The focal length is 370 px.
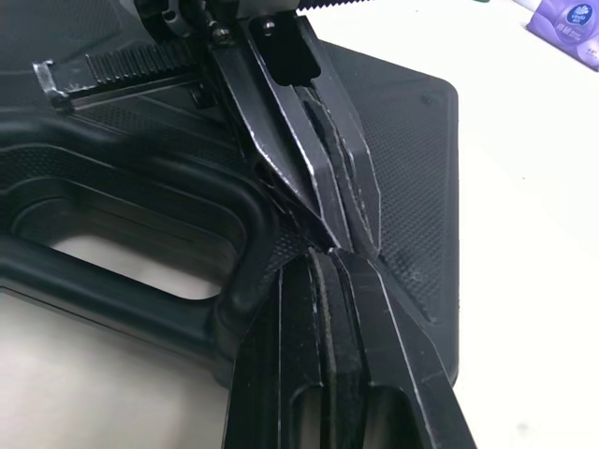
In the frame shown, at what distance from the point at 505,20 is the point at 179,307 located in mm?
600

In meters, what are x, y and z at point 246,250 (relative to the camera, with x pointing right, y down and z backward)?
(-0.015, 0.007, -0.107)

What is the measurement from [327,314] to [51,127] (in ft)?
0.377

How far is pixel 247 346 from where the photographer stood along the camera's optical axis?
6.3cm

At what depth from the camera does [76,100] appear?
4.04 inches

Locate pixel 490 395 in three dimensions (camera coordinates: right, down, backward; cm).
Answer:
(7.6, 6.7, -14.4)

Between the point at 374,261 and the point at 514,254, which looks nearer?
the point at 374,261

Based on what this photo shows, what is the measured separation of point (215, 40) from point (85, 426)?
122mm

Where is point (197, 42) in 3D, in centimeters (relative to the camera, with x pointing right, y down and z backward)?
(-3.0, -5.3, -10.7)

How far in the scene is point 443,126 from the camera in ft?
0.584

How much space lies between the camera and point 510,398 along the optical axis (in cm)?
14.5

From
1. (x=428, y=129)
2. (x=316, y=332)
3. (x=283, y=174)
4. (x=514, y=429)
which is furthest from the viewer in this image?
(x=428, y=129)

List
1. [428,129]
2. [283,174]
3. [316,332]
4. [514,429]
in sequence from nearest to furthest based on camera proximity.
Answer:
[316,332] → [283,174] → [514,429] → [428,129]

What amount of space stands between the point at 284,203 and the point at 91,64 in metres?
0.066

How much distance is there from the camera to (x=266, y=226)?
0.360 feet

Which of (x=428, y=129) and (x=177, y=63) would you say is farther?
(x=428, y=129)

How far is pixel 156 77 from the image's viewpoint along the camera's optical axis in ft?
0.359

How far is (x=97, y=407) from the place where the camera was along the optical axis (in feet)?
0.387

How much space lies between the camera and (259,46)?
103 millimetres

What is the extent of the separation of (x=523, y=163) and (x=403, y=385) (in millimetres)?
267

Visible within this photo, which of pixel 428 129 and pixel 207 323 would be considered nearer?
pixel 207 323

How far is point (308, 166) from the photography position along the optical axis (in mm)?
97

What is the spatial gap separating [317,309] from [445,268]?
0.066 meters
